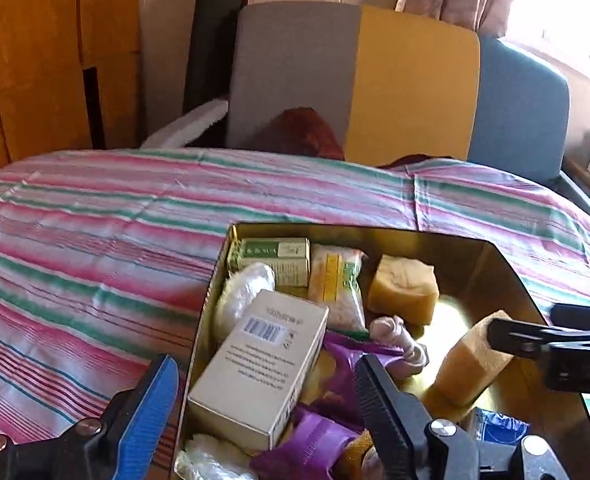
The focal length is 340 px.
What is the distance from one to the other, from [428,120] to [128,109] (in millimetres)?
1107

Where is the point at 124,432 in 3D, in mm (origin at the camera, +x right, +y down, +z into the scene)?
(-42, 48, 67)

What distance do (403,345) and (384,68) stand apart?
0.899m

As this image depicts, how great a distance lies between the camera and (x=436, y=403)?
22.0 cm

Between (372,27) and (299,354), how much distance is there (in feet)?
3.273

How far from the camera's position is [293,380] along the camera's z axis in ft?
0.585

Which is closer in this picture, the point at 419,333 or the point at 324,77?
the point at 419,333

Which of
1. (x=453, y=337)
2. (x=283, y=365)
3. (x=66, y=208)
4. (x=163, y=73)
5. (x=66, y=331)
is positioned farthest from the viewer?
(x=163, y=73)

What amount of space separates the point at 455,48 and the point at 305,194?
79.0 cm

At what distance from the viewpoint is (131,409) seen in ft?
0.251

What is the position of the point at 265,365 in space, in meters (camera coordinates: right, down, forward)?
(-0.016, 0.071, 0.185)

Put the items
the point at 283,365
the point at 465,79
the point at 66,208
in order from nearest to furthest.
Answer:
the point at 283,365 < the point at 66,208 < the point at 465,79

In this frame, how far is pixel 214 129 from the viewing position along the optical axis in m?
1.043

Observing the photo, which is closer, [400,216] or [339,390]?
[339,390]

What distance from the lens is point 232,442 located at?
0.545ft

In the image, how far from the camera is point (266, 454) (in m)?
0.162

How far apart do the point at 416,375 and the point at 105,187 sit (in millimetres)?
487

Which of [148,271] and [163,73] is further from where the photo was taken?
[163,73]

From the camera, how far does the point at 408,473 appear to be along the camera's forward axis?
62 mm

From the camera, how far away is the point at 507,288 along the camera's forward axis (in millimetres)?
288

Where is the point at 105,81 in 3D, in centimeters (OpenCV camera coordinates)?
(-67.4, -60.0, 101.4)

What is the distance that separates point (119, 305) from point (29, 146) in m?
0.833

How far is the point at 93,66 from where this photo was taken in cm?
92.6
